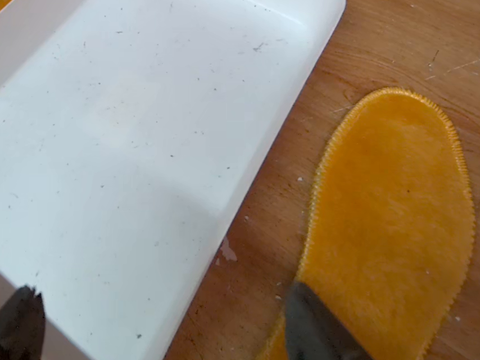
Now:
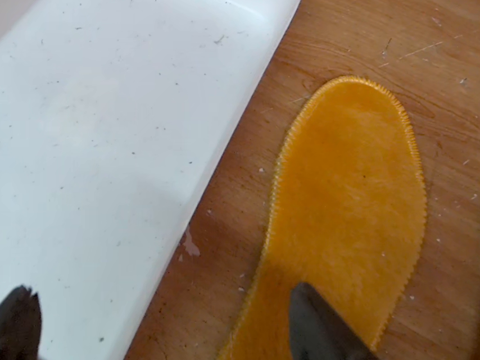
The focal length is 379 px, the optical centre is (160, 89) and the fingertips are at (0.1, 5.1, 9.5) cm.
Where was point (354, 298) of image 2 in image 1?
[395, 314]
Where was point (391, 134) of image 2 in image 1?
[437, 149]
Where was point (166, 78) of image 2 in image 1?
[205, 83]
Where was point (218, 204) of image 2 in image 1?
[256, 211]
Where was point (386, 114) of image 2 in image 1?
[432, 128]
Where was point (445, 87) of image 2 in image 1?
out of view
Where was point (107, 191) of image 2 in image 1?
[145, 192]
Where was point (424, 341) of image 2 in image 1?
out of view
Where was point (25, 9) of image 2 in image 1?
[68, 13]
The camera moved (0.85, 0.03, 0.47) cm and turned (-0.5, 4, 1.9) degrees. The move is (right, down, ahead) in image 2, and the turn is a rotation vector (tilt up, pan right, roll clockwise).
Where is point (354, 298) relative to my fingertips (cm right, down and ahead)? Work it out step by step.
Same point in image 1: (395, 314)
Lens distortion: small
Corrected for the turn = (395, 314) rotated by (0.5, -4, -1.9) degrees = (366, 294)
Parallax in x = 366 - 354 = 12 px
Pixels from centre = 366 - 160 = 206 px
Depth = (focal length * move right - pixels from centre * move ahead) / parallax = (379 * 0.85 - 206 * 0.47) / 12 = (322.15 - 96.82) / 12 = 225.33 / 12 = 18.8 cm
Right of the camera ~ 9.6 cm
Down from the camera ~ 9.7 cm
Offset = (right, down, depth) - fingertips = (9.6, 9.7, 18.8) - (0.1, 5.1, 9.5) = (9.5, 4.6, 9.3) cm
Between the fingers? no
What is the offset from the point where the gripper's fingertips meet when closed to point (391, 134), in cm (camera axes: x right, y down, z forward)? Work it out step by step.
Same point in image 1: (437, 149)
Lens distortion: small
Corrected for the turn = (437, 149) rotated by (0.5, -4, -1.9) degrees = (400, 135)
Parallax in x = 400 - 391 = 9 px, too small to triangulate
Depth by eye ~ 23.1 cm
Right of the camera = (x - centre x) * depth / focal length = (391 - 160) * 23.1 / 379 = 14.1 cm
Down from the camera = (y - centre y) * depth / focal length = (134 - 89) * 23.1 / 379 = 2.7 cm
Offset = (right, down, depth) - fingertips = (14.1, 2.7, 23.1) - (0.1, 5.1, 9.5) = (14.0, -2.4, 13.6) cm
Between the fingers? no
